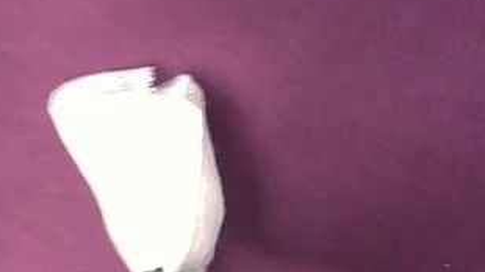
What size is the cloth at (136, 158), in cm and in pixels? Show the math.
Physical size ≈ 4.6 cm
Endpoints: (120, 73), (158, 267)
Apparent size = sqrt((158 - 120)^2 + (267 - 73)^2) = 198 px
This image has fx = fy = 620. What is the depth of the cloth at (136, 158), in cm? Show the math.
Depth = focal length * physical size / apparent size = 620 * 4.6 / 198 = 14.4 cm
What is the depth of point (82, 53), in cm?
14.8
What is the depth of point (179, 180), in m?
0.135
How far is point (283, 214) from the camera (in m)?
0.141
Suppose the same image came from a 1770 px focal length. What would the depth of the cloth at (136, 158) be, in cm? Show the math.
Depth = focal length * physical size / apparent size = 1770 * 4.6 / 198 = 41.1 cm
